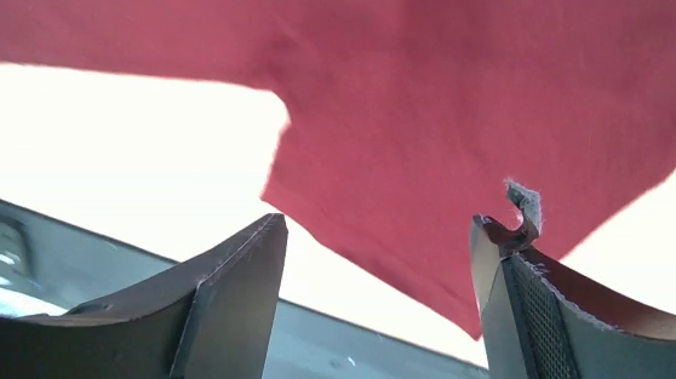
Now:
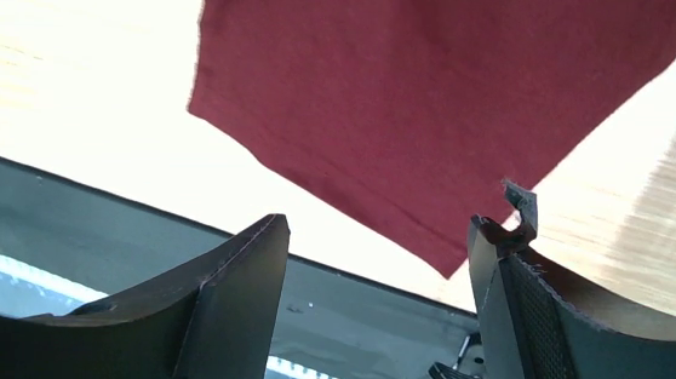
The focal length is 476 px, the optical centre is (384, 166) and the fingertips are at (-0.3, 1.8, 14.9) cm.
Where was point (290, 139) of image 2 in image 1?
[344, 224]
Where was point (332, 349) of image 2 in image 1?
out of view
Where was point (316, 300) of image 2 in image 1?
[356, 356]
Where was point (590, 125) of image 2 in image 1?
[598, 220]
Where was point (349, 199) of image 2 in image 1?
[395, 274]
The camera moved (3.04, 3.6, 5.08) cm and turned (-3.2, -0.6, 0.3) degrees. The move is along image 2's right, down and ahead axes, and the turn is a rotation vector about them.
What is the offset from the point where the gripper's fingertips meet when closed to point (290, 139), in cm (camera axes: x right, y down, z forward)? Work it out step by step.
In image 1: (344, 224)
Lens distortion: small
Corrected for the turn = (344, 224) rotated by (3.2, 0.6, -0.3) degrees = (349, 197)
Disparity in x = 349 − 290 = 59 px
Pixels from centre = 349 − 384 = -35 px
Depth = (focal length × move right − pixels from centre × move ahead) ÷ disparity = (476 × 3.04 − (-35) × 5.08) ÷ 59 = (1447.04 − (-177.8)) ÷ 59 = 1624.84 ÷ 59 = 27.5 cm
Right of the camera = (x − centre x) × depth ÷ focal length = (290 − 384) × 27.5 ÷ 476 = -5.4 cm
Down from the camera = (y − centre y) × depth ÷ focal length = (139 − 166) × 27.5 ÷ 476 = -1.6 cm
From the fingertips = (right, down, depth) − fingertips = (-5.4, -1.6, 27.5) − (-0.3, 1.8, 14.9) = (-5.1, -3.4, 12.6) cm
Between the fingers? no
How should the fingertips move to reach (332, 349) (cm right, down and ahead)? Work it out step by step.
In image 1: out of view, so can't triangulate
Depth by eye ≈ 35.1 cm
Right of the camera = (x − centre x) × depth ÷ focal length = (332 − 384) × 35.1 ÷ 476 = -3.8 cm
Down from the camera = (y − centre y) × depth ÷ focal length = (349 − 166) × 35.1 ÷ 476 = 13.5 cm
From the fingertips = (right, down, depth) − fingertips = (-3.8, 13.5, 35.1) − (-0.3, 1.8, 14.9) = (-3.5, 11.7, 20.2) cm
Between the fingers? no
